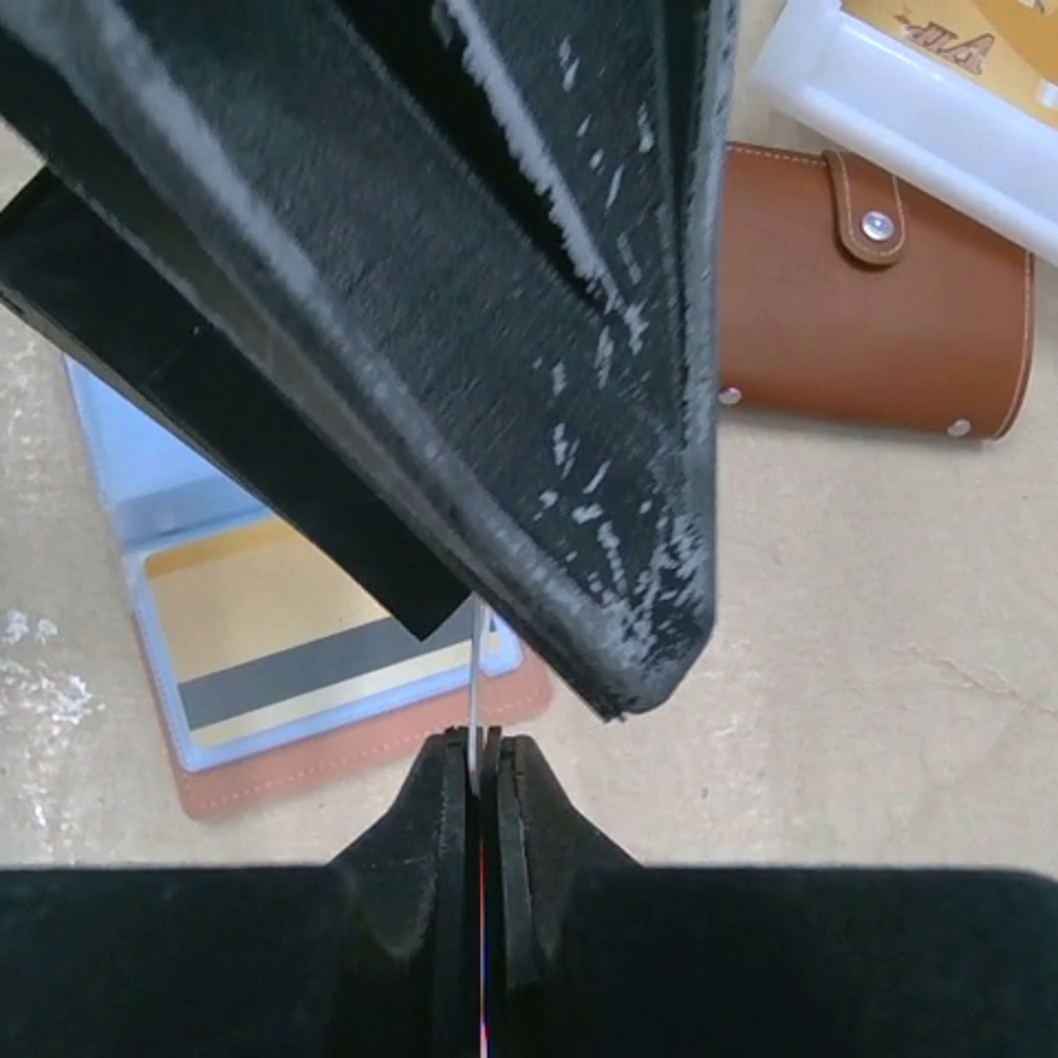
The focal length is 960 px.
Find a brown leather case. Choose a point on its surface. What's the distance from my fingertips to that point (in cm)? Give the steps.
Where the fingertips would meet: at (482, 775), depth ≈ 14.6 cm
Brown leather case: at (873, 287), depth ≈ 28.0 cm
Ahead = object depth - fingertip depth = 28.0 - 14.6 = 13.4 cm
Right of the fingertips ≈ 11.3 cm
Down from the fingertips ≈ -11.0 cm
Total distance = √(ahead² + right² + down²) = √(13.4² + 11.3² + (-11.0)²) = 20.7 cm
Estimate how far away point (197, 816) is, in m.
0.253
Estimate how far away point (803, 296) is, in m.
0.278
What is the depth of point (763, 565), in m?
0.286
